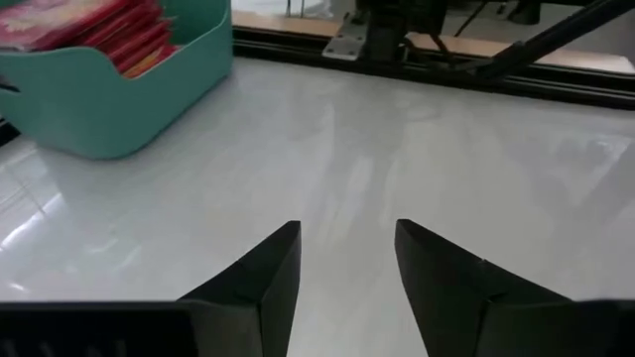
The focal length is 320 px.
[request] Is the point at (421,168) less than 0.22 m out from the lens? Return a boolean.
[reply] False
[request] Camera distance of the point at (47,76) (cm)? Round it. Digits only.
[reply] 24
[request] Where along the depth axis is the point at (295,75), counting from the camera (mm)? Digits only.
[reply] 444
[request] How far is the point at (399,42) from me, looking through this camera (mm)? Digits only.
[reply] 431
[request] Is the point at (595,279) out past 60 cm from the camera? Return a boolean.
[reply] False
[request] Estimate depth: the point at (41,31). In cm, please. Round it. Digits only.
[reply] 28
